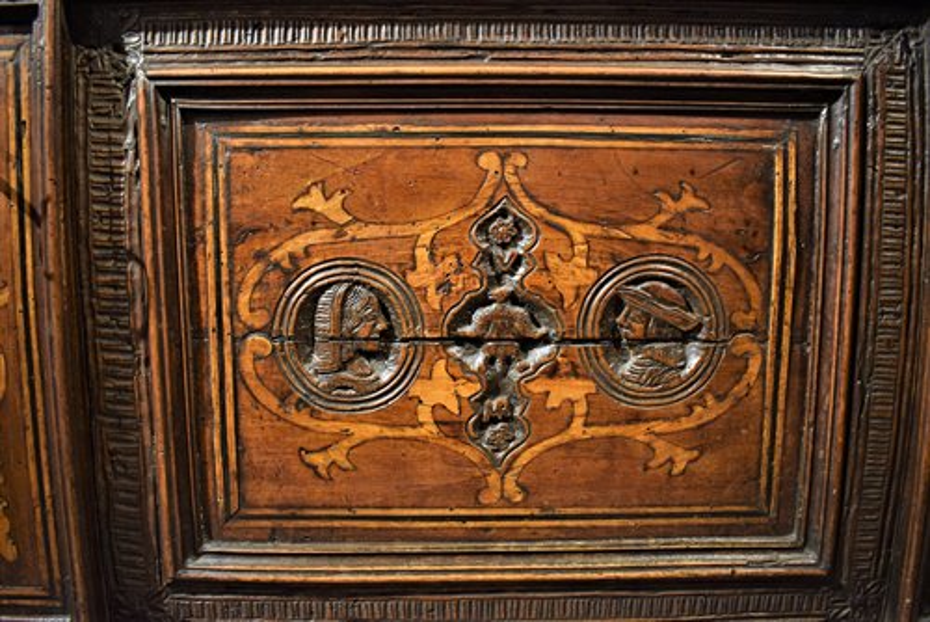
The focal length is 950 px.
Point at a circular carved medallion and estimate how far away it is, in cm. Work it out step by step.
Pixel: (348, 336)
Endpoints: (326, 261), (369, 410)
Apparent size = √((369 - 326)² + (410 - 261)²) = 155 px
Real size ≈ 11.2 cm
Depth = focal length × real size / apparent size = 950 × 11.2 / 155 = 68.6 cm
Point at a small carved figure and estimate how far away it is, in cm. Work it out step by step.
Pixel: (655, 334)
Endpoints: (651, 282), (657, 386)
Apparent size = √((657 - 651)² + (386 - 282)²) = 104 px
Real size ≈ 7.6 cm
Depth = focal length × real size / apparent size = 950 × 7.6 / 104 = 69.4 cm
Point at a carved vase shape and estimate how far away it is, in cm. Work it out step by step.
Pixel: (503, 330)
Endpoints: (499, 466), (506, 198)
Apparent size = √((506 - 499)² + (466 - 198)²) = 268 px
Real size ≈ 19.4 cm
Depth = focal length × real size / apparent size = 950 × 19.4 / 268 = 68.8 cm
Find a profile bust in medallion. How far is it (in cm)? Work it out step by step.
Pixel: (346, 338)
Endpoints: (341, 388), (352, 283)
Apparent size = √((352 - 341)² + (388 - 283)²) = 106 px
Real size ≈ 7.6 cm
Depth = focal length × real size / apparent size = 950 × 7.6 / 106 = 68.1 cm
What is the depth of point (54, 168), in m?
0.644
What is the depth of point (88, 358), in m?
0.675
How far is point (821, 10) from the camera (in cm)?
66.3
